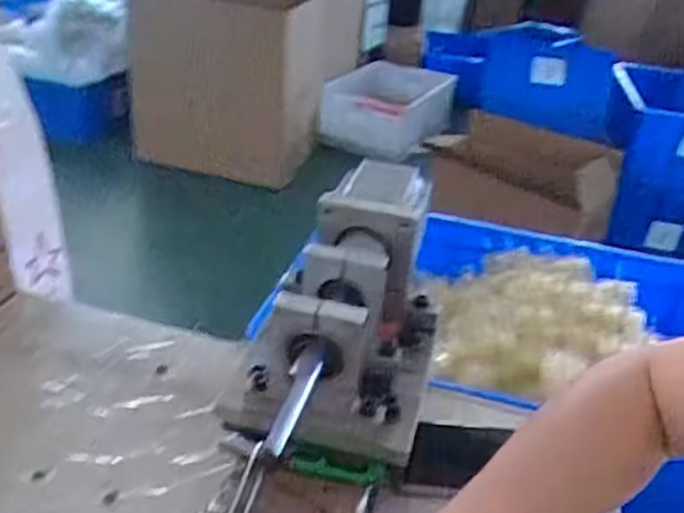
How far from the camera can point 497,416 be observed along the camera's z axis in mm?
631

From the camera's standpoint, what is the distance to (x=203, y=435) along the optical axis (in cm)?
58.8

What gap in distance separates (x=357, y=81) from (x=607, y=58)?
0.78 meters

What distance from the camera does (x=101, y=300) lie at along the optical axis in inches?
103.11

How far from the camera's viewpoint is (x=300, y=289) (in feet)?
2.08

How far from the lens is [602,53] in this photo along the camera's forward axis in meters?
2.15

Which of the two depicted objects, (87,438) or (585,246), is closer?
(87,438)

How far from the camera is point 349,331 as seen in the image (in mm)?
465

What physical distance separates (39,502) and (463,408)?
13.66 inches

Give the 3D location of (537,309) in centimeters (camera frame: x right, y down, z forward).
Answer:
(22.8, 6.2, 83.5)

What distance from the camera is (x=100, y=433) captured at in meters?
0.60

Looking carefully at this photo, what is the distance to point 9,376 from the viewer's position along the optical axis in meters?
0.65

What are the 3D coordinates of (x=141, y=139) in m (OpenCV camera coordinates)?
(-0.710, -0.416, 2.552)

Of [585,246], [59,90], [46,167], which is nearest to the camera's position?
[46,167]

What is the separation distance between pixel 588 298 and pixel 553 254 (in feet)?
0.40

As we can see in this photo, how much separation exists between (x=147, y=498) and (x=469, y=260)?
1.948ft

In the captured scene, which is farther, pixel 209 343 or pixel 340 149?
pixel 340 149

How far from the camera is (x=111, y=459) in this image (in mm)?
575

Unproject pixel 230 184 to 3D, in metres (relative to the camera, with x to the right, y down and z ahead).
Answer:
(-0.362, -0.233, 2.331)

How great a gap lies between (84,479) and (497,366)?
42.3cm

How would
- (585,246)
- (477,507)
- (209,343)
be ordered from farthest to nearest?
(585,246), (209,343), (477,507)

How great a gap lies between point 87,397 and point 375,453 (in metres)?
0.27

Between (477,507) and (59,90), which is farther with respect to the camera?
(59,90)
